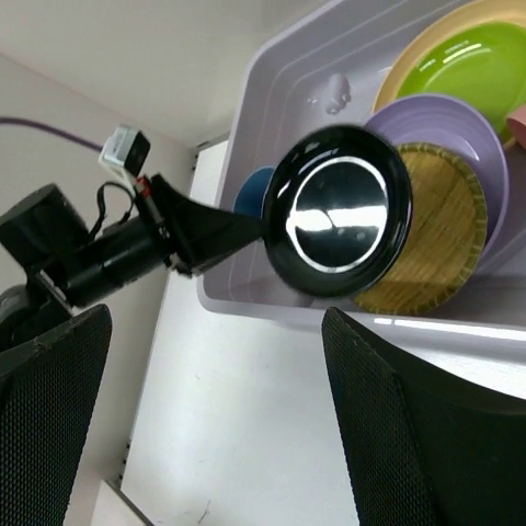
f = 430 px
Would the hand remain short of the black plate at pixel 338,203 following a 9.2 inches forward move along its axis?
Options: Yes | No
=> No
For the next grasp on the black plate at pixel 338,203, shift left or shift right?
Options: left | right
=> right
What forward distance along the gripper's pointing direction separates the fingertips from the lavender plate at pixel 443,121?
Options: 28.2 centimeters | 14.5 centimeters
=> 28.2 centimeters
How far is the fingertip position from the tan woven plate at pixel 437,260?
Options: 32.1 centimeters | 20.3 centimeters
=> 32.1 centimeters
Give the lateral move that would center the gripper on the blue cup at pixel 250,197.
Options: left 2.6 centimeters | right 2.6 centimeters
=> right 2.6 centimeters
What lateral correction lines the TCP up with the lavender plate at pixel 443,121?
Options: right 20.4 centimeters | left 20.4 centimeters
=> right 20.4 centimeters
